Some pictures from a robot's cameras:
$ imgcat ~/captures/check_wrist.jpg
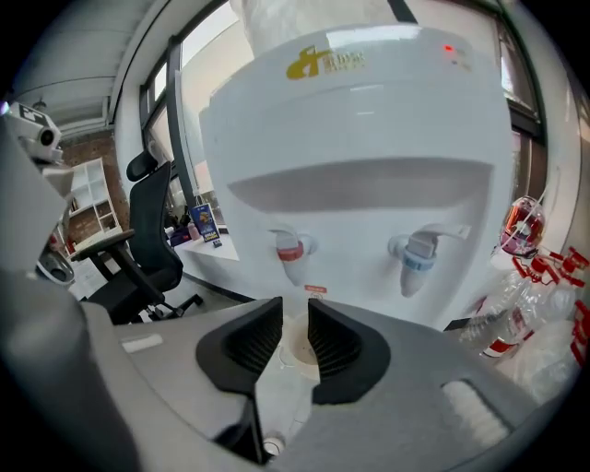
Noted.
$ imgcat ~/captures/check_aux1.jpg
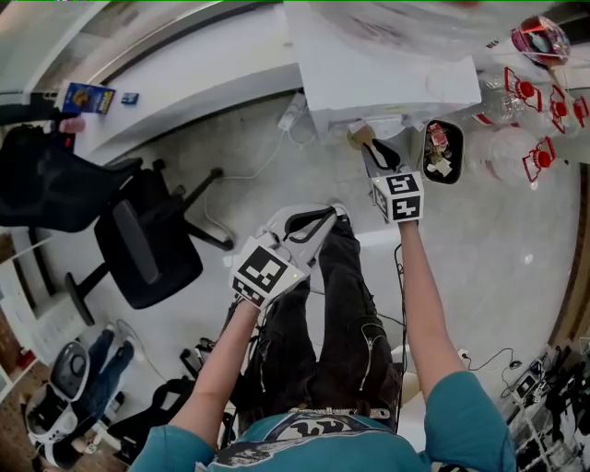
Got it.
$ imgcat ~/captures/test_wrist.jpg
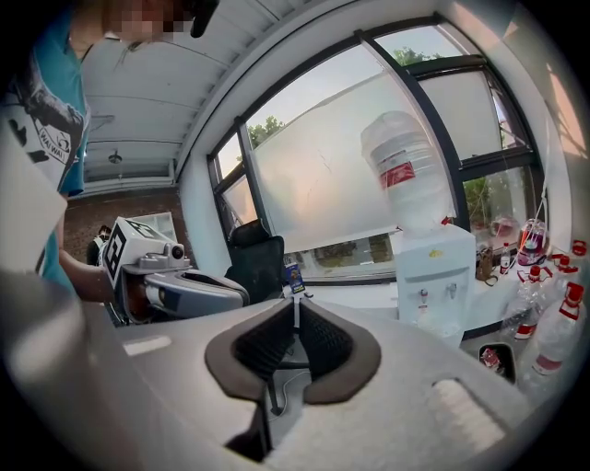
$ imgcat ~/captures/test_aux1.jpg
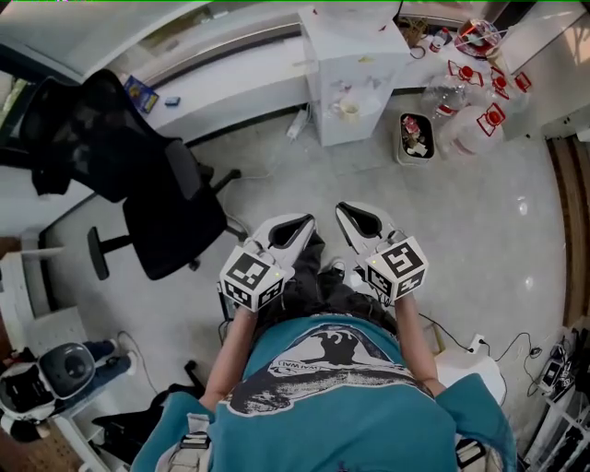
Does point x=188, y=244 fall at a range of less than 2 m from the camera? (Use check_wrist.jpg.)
yes
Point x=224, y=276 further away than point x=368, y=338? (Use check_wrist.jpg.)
yes
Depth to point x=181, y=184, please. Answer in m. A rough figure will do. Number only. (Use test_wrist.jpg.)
2.23
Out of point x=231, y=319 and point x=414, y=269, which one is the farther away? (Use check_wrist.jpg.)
point x=414, y=269
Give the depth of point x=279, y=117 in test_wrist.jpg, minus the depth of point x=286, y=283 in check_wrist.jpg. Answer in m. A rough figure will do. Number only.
1.02
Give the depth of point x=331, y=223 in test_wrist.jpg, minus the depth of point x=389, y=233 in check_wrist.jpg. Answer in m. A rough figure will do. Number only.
1.07
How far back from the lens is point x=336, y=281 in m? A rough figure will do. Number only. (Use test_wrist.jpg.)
1.22
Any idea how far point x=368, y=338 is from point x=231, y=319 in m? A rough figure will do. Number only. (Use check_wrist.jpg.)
0.07
